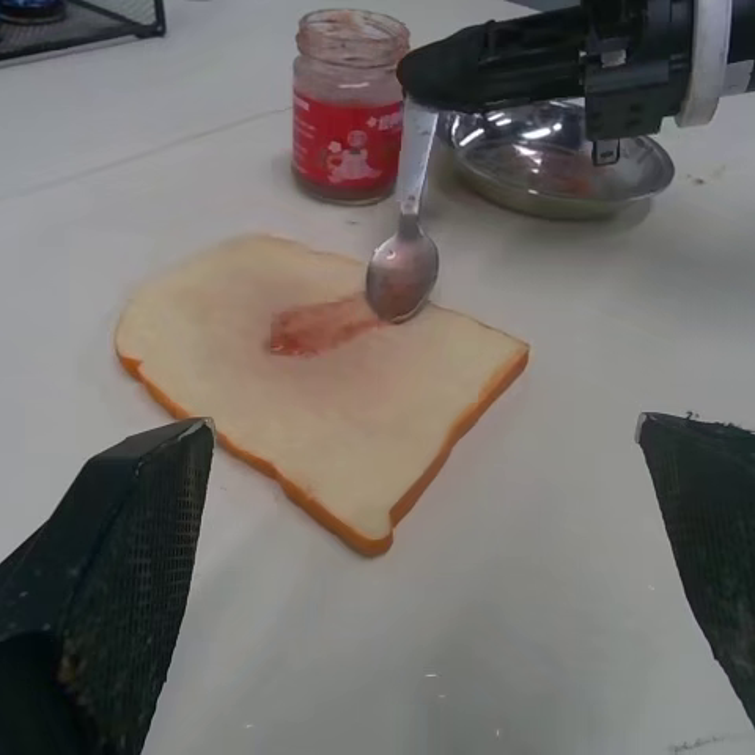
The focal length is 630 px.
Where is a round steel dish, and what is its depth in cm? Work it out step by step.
Pixel: (559, 156)
Opposite edges: (452, 159), (670, 159)
Apparent span = 670 - 452 = 218 px
Real span ≈ 12.5 cm
Depth = focal length × real span / apparent span = 630 × 12.5 / 218 = 36.1 cm
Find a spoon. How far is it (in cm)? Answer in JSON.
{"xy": [405, 274], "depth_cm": 23.9}
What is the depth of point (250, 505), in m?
0.189
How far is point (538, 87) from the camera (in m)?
0.229
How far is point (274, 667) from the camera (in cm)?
15.5
